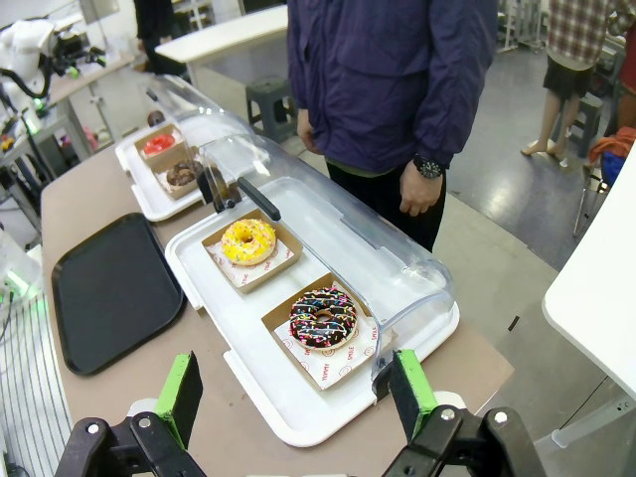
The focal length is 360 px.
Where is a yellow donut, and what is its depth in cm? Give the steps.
Location: (248, 240)
Opposite edges: (222, 242), (275, 242)
Span in pixels = 275 - 222 = 53 px
Real span ≈ 9.5 cm
Depth = focal length · real span / span in pixels = 360 · 9.5 / 53 = 64.5 cm
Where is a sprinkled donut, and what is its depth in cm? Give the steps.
Location: (323, 320)
Opposite edges: (290, 318), (356, 318)
Span in pixels = 356 - 290 = 66 px
Real span ≈ 9.0 cm
Depth = focal length · real span / span in pixels = 360 · 9.0 / 66 = 49.1 cm
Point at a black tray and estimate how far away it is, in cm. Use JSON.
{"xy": [117, 293], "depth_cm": 60.5}
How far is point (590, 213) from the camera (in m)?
1.690
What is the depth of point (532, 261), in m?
1.545
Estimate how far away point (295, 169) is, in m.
0.576
